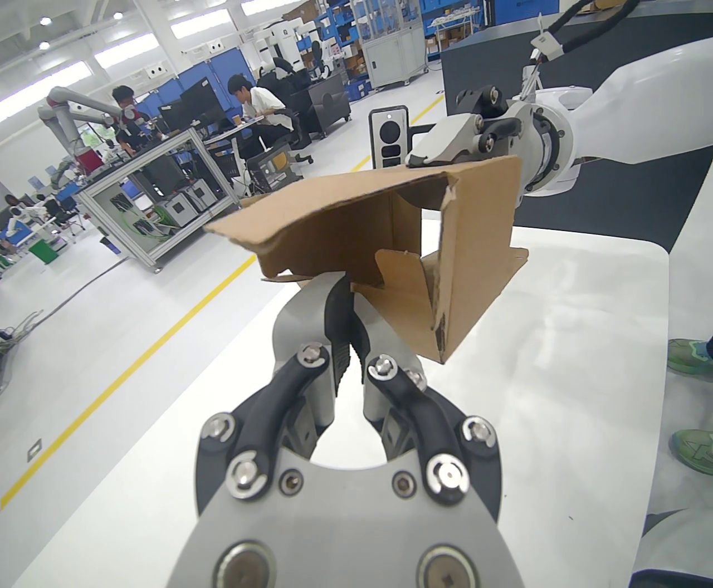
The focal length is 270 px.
Can you tell how far the spot at pixel (137, 497) is from the camera? Tell me briefly.
0.4 metres from the camera.
Can you tell how far the spot at pixel (67, 116) is from the camera? Tell me briefly.
2.0 metres from the camera.
Can you tell how far the spot at pixel (102, 40) is from the camera? Tell me briefly.
4.8 metres from the camera.
Can you tell how far the spot at pixel (531, 263) is from the camera? Tell me briefly.
0.4 metres from the camera.
Can you tell how far the spot at pixel (209, 21) is from the camera? Tell me briefly.
5.5 metres from the camera.
Can you tell how far the spot at pixel (107, 177) is from the camera? Tell me briefly.
2.1 metres from the camera.
Report the depth value at the spot at pixel (287, 129). Answer in a sentence.
The camera is 3.0 metres from the spot at pixel (287, 129).
Can you measure the spot at pixel (102, 40) to the spot at pixel (107, 177)? Tell me briefly.
Roughly 6.1 metres.
